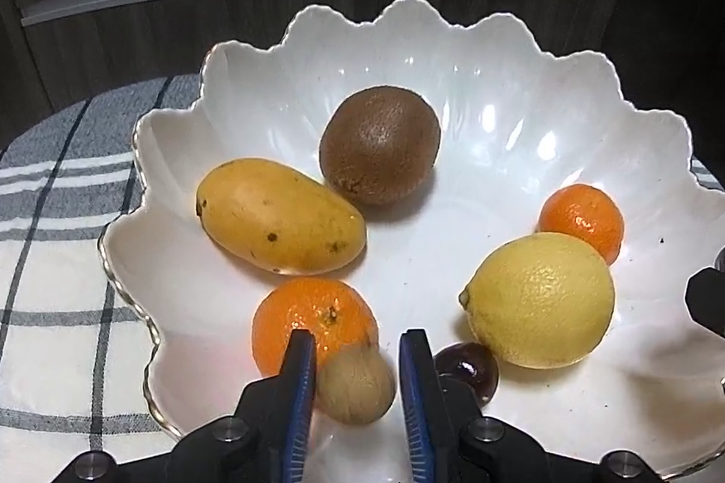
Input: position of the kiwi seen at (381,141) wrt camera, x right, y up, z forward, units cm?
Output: (1.1, 3.9, 20.6)
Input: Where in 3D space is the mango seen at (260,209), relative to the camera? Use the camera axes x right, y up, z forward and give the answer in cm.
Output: (-3.9, 0.7, 18.2)
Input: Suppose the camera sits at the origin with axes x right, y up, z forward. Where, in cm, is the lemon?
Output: (6.7, -2.7, 15.8)
